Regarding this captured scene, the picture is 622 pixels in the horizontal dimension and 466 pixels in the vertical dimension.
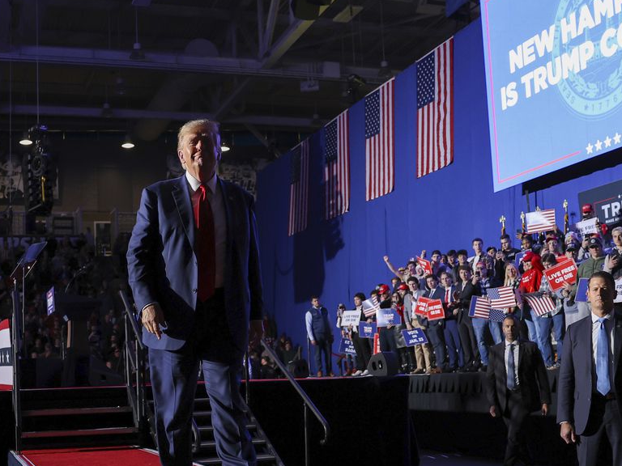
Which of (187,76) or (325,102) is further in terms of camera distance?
(325,102)

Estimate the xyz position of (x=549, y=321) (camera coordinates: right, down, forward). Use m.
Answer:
(3.04, 1.13, 11.98)

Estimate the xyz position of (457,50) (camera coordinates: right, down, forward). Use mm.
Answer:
(2721, -3405, 17645)

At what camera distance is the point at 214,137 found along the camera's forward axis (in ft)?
11.9

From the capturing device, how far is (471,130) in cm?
1725

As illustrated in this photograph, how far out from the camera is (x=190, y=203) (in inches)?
143

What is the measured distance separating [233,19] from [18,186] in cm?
1240

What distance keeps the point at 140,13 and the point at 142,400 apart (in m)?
16.7

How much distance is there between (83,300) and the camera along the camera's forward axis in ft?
37.0

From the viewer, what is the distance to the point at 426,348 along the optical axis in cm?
1470

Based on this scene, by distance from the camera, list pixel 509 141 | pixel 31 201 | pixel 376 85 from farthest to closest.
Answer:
pixel 376 85
pixel 31 201
pixel 509 141

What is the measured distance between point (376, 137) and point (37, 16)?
7410 millimetres

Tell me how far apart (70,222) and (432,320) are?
18.5 m

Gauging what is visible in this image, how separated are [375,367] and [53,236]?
1738cm

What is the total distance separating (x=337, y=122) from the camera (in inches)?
923

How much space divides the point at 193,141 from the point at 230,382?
900mm

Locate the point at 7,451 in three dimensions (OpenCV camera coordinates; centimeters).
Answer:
(-261, 189, 850)

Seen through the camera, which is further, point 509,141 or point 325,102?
point 325,102

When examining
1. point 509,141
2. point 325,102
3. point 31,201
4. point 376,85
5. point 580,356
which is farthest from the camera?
point 325,102

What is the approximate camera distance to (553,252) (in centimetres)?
1190

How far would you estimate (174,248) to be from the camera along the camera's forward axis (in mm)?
3574

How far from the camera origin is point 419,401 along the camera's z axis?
13.7 meters

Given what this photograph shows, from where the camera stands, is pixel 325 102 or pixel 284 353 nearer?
pixel 284 353
